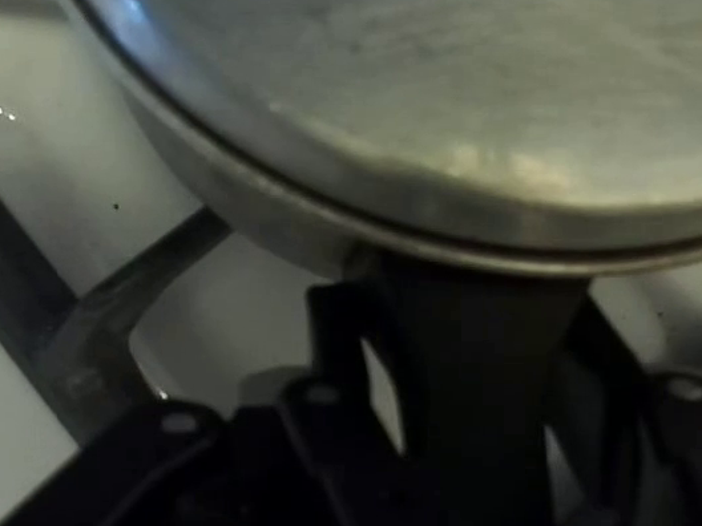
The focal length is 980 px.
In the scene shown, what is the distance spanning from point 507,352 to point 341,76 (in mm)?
42

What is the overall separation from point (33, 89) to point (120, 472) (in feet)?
0.50

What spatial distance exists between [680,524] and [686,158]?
2.00 inches

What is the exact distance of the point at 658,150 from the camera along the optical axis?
129 mm

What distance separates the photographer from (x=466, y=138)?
0.407 ft

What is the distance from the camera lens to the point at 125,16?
0.12 m

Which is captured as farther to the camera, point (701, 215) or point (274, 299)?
point (274, 299)

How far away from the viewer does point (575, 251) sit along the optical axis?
0.13 meters

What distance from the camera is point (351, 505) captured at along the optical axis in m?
0.10

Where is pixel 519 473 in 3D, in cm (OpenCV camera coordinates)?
(1.7, 2.2, 10.4)

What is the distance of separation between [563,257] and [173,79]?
5.6 cm

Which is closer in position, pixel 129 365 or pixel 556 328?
pixel 556 328

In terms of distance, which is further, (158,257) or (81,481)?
(158,257)

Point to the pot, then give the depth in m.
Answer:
[509,0], 0.129 m

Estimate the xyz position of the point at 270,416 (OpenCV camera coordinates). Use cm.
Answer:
(-1.0, 1.9, 12.0)

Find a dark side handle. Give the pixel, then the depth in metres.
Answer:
[483,396], 0.127 metres

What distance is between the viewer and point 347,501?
3.97 inches

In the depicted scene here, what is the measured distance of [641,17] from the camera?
0.433 feet

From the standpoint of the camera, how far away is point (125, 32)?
12.5 centimetres
